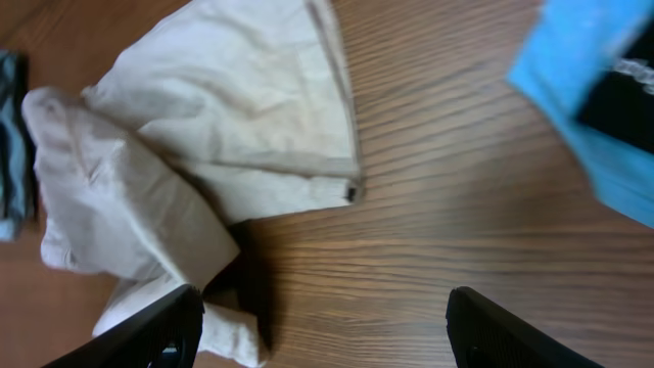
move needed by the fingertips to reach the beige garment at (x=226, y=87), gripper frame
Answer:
0.096m left / 0.022m up / 0.254m forward
